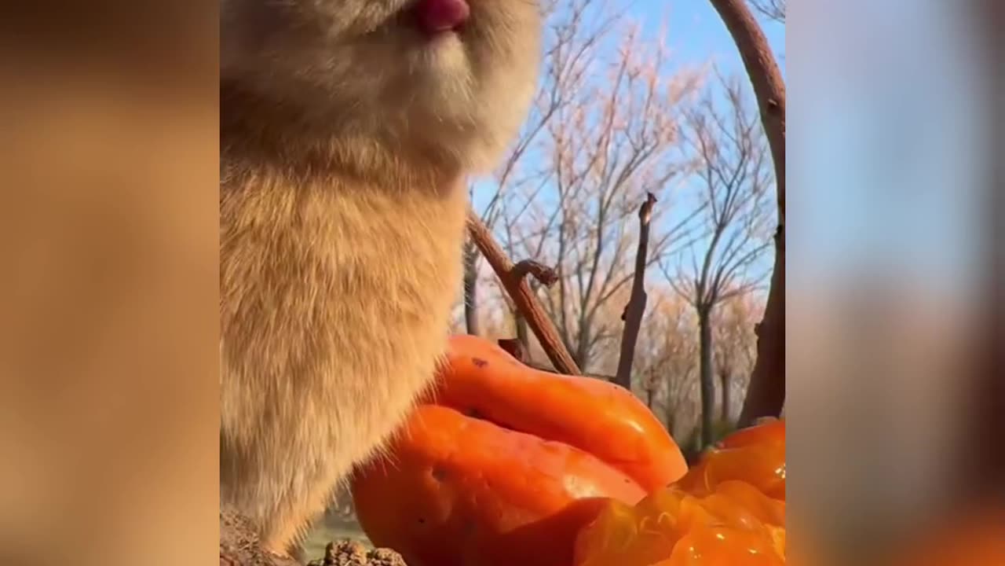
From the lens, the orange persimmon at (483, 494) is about 29.1 centimeters away.
